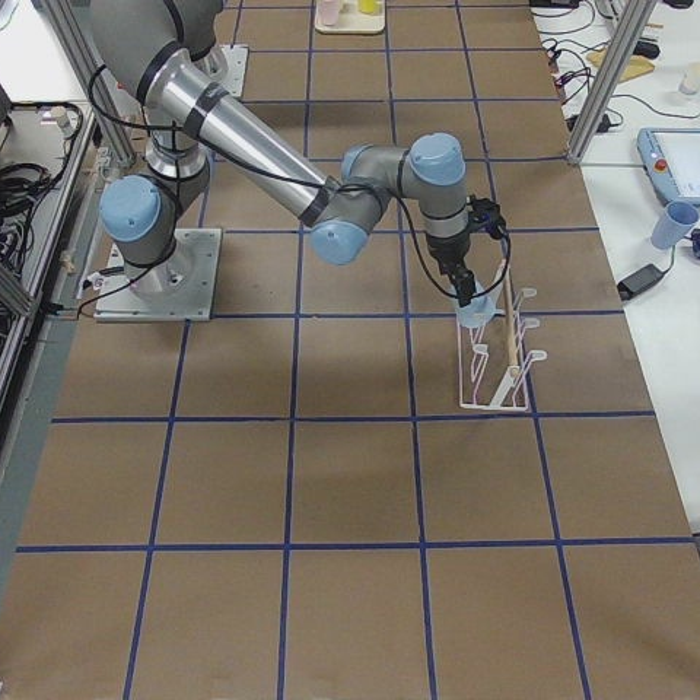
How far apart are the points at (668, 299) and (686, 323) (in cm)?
6.9
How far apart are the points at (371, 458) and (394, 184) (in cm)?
50.5
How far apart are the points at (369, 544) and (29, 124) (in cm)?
251.6
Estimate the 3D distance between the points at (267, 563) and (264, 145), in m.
0.68
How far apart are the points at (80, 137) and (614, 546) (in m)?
2.58
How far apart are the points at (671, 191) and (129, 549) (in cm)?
152.0
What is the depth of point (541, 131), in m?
1.46
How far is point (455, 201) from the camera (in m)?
0.82
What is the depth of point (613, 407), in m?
1.06
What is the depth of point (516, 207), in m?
1.33
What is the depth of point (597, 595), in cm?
90.0
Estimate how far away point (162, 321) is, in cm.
117.3
